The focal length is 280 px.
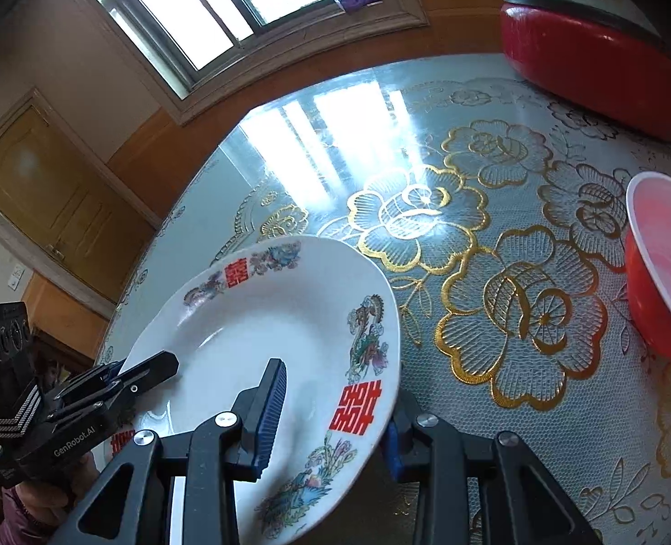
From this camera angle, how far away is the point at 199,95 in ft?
3.853

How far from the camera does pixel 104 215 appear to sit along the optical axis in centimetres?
178.5

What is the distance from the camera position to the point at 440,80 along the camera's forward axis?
0.325 m

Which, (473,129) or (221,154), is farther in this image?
(221,154)

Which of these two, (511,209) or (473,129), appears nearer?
(511,209)

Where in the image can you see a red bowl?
(663, 270)

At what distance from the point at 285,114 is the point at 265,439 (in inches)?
20.40

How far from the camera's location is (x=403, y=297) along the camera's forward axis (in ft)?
0.529

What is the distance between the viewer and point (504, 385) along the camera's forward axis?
110 millimetres

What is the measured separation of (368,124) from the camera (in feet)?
0.991

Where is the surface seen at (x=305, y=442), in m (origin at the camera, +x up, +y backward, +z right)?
(-0.074, -0.106, -0.012)

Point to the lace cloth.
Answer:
(490, 257)

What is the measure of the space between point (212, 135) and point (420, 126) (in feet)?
4.996

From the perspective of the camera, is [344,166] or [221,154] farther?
[221,154]

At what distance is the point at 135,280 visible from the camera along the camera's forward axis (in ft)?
1.119

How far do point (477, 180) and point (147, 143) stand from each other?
2082mm

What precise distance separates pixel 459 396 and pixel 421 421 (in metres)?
0.058

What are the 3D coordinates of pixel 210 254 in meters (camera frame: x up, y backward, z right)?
(0.021, -0.276, -0.132)

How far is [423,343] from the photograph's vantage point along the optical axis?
0.140 m
